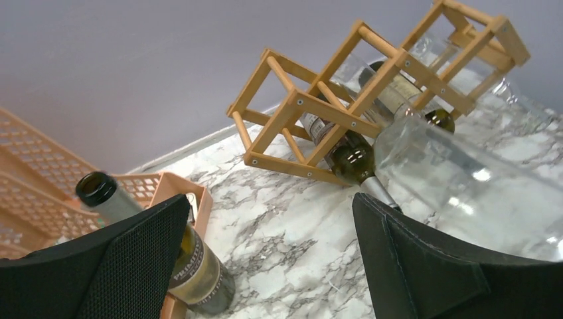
As seen from the camera, a string stretched from the gripper to the wine bottle seen at (437,115) would run in which direction, left or right?

right

If a perception system reported the wine bottle seen at (437,115)'s side relative to the gripper in the camera view with left and right swapped by a bug, which side would it report, left or right?

left

Suppose the image is mirrored top-to-bottom; is the marble seen at (280,236) then positioned lower in it than the wine bottle seen at (437,115)?

no

